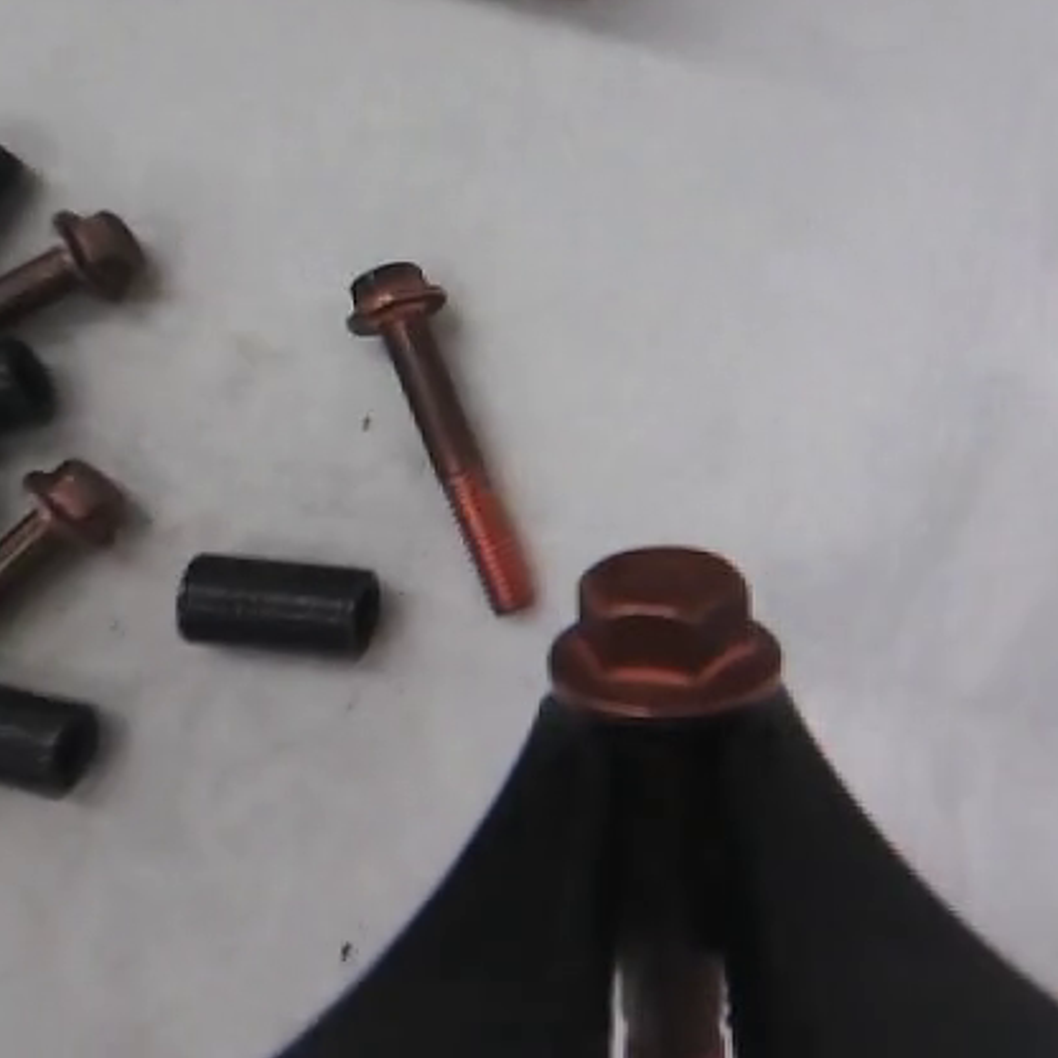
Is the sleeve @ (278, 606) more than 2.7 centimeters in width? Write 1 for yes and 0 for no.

0

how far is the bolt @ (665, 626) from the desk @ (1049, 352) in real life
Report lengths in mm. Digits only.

168

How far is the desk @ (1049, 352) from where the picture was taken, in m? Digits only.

0.246

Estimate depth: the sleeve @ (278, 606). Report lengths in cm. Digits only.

22.5

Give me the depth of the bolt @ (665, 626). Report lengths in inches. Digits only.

3.9

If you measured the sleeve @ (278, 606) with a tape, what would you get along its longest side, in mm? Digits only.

36

